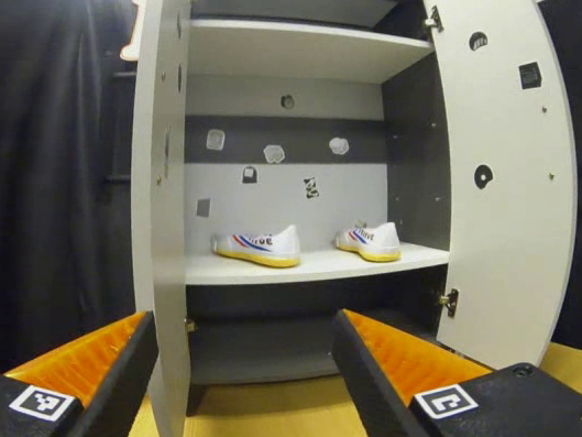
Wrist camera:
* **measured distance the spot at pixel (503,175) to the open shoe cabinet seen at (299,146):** 19 in
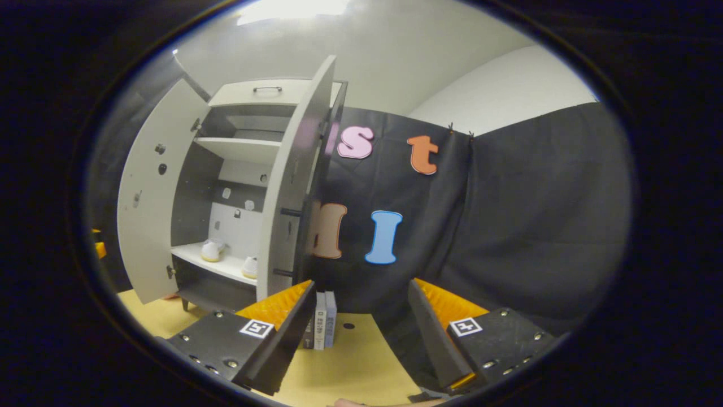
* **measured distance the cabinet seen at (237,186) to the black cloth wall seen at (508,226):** 51 in
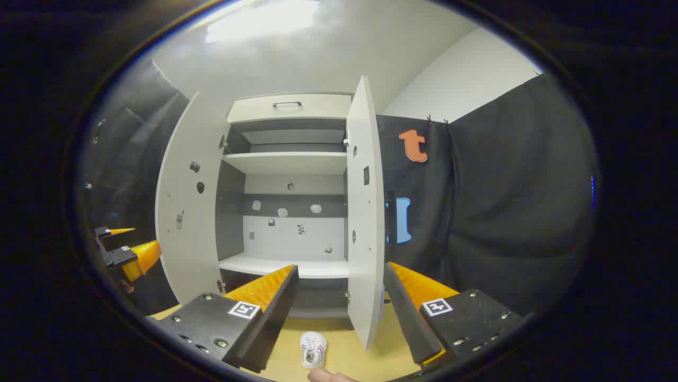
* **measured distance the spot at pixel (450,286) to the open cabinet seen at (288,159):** 56 in
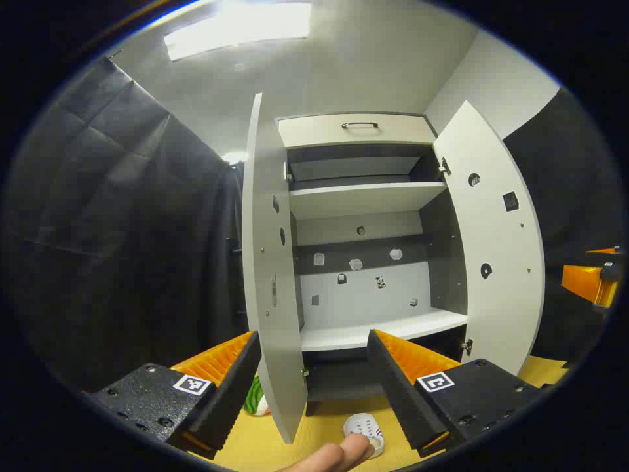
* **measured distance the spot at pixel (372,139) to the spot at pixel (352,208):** 11 in
